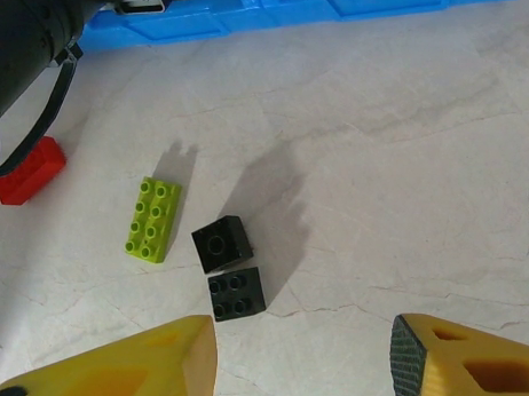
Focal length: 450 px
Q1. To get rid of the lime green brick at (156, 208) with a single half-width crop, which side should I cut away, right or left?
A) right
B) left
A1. B

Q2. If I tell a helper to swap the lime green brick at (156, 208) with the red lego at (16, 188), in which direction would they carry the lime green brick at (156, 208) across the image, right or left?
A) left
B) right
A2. A

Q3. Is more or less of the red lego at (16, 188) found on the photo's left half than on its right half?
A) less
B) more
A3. B

